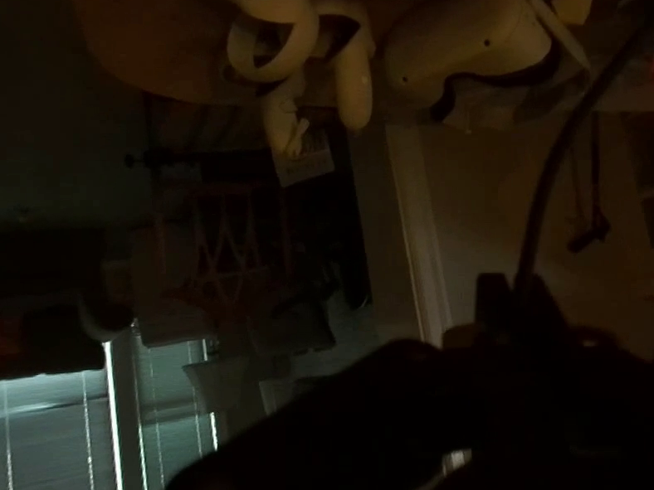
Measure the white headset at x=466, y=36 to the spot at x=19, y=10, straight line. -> roughly 1.39 m
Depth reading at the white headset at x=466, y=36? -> roughly 0.57 m
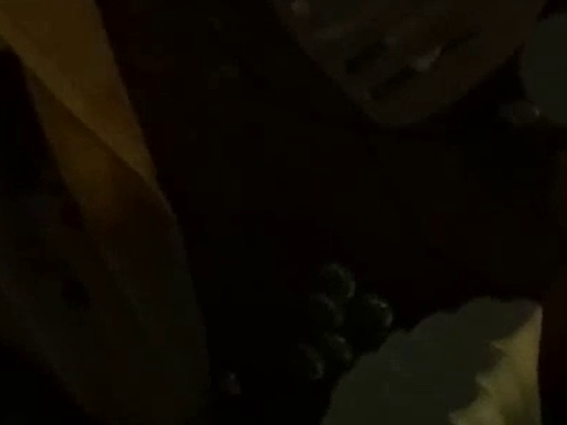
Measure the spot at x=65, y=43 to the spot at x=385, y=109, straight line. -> roughly 0.16 m
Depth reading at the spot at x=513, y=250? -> roughly 0.41 m
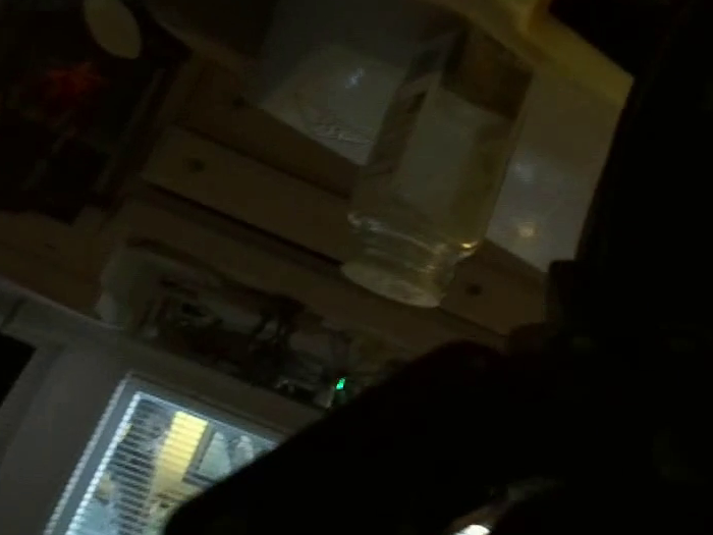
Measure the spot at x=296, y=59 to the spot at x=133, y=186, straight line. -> roughly 1.50 m
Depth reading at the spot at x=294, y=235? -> roughly 1.87 m
